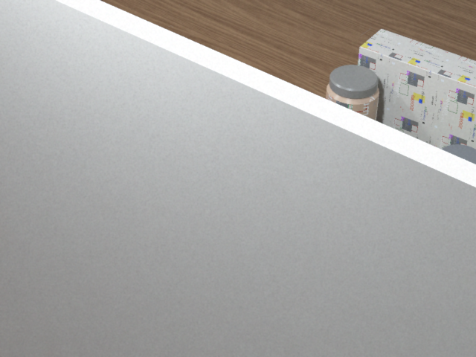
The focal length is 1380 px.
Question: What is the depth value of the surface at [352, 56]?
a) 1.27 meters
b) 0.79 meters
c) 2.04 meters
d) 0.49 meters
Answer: c

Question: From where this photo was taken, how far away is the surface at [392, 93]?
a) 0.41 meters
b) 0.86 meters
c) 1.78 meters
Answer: c

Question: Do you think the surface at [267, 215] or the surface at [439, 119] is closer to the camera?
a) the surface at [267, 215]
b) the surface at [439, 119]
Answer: a

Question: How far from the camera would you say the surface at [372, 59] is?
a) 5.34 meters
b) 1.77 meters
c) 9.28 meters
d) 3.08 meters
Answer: b

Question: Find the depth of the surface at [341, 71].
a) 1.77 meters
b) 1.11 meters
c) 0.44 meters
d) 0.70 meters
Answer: a

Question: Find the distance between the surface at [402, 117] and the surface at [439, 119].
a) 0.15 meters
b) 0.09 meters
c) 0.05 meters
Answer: c

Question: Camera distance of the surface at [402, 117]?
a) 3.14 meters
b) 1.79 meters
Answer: b

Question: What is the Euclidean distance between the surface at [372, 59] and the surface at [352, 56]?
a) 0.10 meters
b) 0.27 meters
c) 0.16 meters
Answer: b

